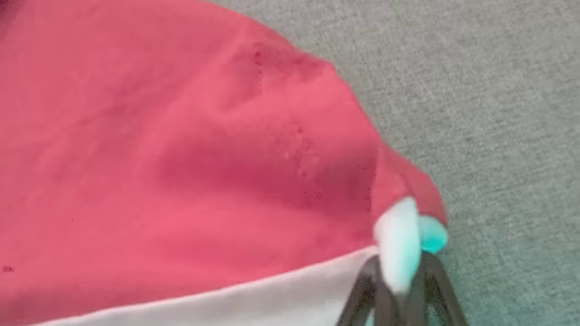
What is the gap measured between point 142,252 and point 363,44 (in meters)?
0.091

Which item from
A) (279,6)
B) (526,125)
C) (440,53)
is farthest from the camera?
(279,6)

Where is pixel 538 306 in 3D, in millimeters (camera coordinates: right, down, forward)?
(56, 32, 117)

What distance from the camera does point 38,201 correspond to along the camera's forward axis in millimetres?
154

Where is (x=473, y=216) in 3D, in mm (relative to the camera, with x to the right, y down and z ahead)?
(45, 13, 133)

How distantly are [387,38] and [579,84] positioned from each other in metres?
0.059

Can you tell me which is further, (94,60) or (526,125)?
(94,60)

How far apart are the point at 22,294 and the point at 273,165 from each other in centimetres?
6.1

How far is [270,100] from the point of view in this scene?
0.462ft

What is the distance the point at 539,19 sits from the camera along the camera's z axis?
169 millimetres

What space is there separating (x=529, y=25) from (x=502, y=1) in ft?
0.046

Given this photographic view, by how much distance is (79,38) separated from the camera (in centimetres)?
18.5

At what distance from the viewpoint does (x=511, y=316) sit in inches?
4.60

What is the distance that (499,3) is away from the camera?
177mm

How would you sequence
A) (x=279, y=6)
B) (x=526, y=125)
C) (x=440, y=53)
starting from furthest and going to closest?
(x=279, y=6)
(x=440, y=53)
(x=526, y=125)

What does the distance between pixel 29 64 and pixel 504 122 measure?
142 mm

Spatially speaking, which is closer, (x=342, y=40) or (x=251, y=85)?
(x=251, y=85)

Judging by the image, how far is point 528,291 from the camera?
119 millimetres

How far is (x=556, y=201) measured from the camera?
13.0cm

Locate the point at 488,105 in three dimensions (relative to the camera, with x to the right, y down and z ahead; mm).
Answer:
(55, -17, 152)

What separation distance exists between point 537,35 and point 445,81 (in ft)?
0.113

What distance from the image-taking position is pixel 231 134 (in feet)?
0.452

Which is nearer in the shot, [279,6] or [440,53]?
[440,53]
